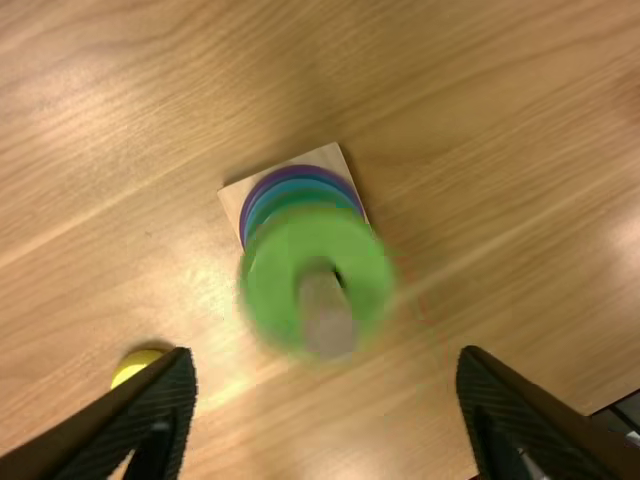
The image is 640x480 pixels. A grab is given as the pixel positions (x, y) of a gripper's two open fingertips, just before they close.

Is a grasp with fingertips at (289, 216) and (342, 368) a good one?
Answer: Yes

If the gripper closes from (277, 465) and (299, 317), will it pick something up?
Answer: No

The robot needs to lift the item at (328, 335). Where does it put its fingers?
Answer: [[227, 258], [404, 328]]

